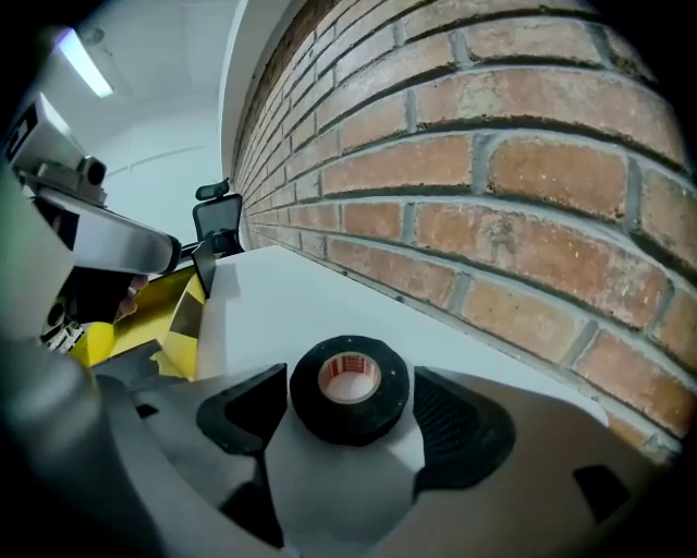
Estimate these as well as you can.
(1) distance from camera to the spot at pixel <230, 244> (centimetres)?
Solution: Maybe 98.3cm.
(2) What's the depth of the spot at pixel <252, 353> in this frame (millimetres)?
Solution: Roughly 138mm.
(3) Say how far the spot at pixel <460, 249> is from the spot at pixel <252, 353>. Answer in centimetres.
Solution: Estimated: 21.4cm.
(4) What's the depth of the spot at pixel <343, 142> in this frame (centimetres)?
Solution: Maybe 18.8cm.
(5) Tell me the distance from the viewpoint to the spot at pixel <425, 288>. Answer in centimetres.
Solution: Roughly 16.9cm from the viewpoint.
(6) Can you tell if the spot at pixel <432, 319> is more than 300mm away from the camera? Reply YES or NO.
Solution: NO
